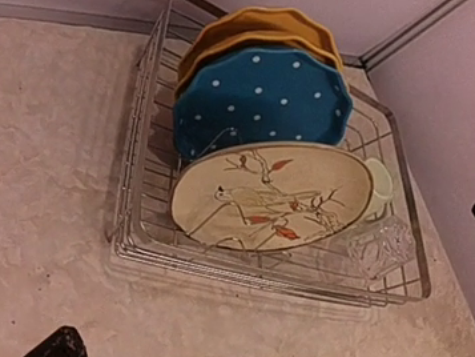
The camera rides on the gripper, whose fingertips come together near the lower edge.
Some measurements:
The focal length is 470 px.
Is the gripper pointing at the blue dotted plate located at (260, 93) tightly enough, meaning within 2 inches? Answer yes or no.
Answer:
No
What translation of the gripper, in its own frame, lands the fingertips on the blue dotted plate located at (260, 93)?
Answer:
Left by 0.8 inches, down by 4.1 inches, forward by 15.5 inches
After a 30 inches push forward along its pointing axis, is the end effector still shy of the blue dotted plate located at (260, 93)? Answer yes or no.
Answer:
No
